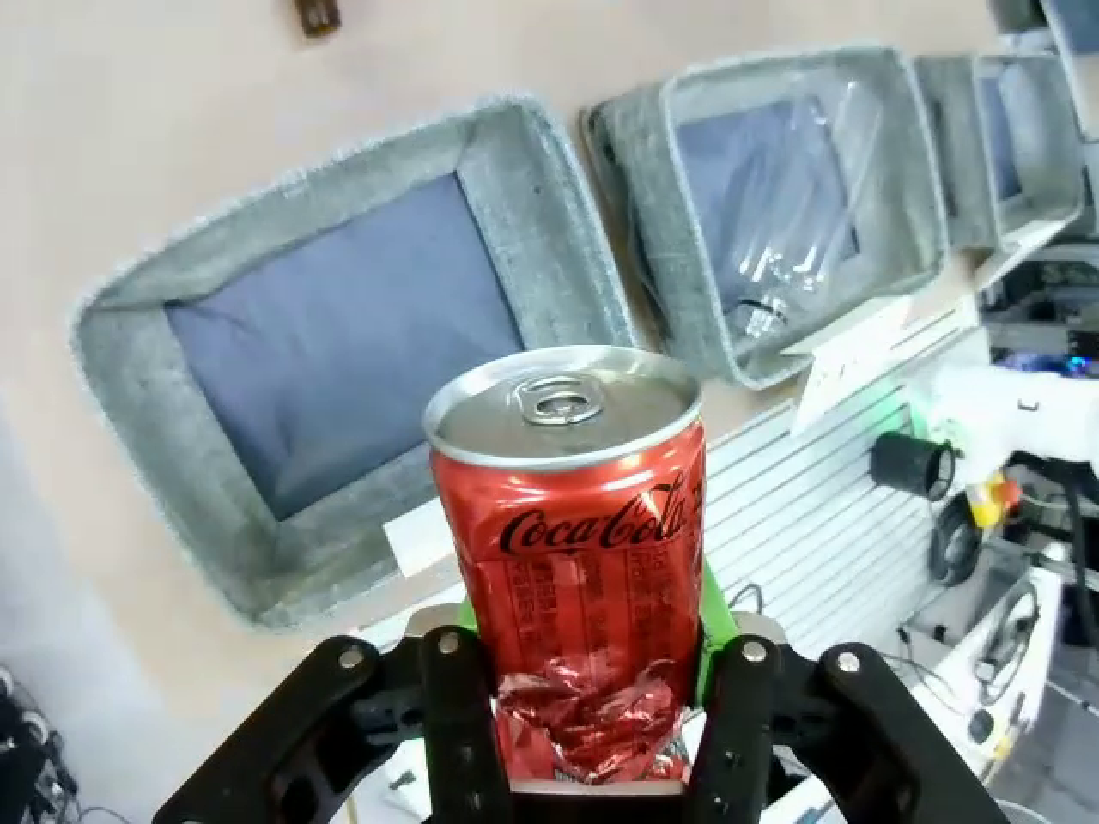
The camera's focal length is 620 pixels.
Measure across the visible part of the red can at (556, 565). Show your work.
Physical size ≈ 4.3 cm
Edge pixels: (462, 572), (702, 556)
Size in the image = √((702 - 462)² + (572 - 556)²) = 241 px
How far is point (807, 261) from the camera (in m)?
0.508
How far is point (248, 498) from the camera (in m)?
0.385
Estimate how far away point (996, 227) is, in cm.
50.1
